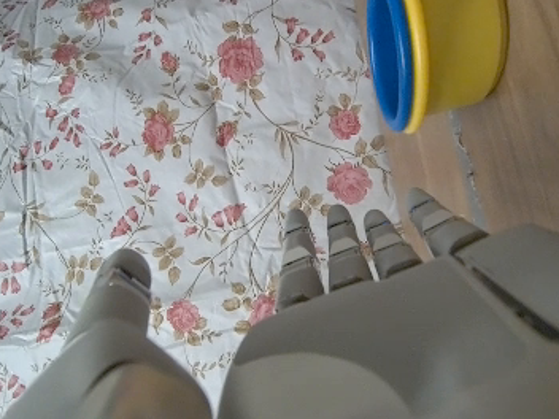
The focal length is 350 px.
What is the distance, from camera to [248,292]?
1.707ft

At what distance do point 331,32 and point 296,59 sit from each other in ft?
0.229

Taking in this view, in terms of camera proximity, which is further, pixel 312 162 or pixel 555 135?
pixel 312 162

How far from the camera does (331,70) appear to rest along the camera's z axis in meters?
0.559

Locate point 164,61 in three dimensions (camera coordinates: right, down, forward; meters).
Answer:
(-0.203, -0.243, 0.631)

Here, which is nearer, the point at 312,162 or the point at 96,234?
the point at 312,162

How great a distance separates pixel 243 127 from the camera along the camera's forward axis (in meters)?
0.580

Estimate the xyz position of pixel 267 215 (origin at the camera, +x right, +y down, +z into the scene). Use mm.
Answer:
(-17, 7, 543)

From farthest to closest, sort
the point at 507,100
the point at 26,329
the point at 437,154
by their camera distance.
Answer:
the point at 26,329
the point at 437,154
the point at 507,100

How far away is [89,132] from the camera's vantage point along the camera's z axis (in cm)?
62.7

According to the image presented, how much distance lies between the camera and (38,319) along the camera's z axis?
0.588 metres

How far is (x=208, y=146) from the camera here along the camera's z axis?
584mm

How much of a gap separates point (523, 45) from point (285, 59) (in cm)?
47.0

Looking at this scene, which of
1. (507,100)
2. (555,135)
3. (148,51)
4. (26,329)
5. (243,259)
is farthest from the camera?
(148,51)

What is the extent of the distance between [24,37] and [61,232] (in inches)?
14.26

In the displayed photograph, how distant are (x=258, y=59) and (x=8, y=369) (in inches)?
23.46

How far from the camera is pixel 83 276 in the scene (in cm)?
59.5

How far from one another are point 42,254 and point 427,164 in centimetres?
61.8

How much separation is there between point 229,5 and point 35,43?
0.375m

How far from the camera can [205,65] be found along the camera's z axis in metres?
0.613

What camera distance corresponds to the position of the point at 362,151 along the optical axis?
1.724 ft

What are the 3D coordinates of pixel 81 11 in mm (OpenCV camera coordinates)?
(-376, -349, 686)
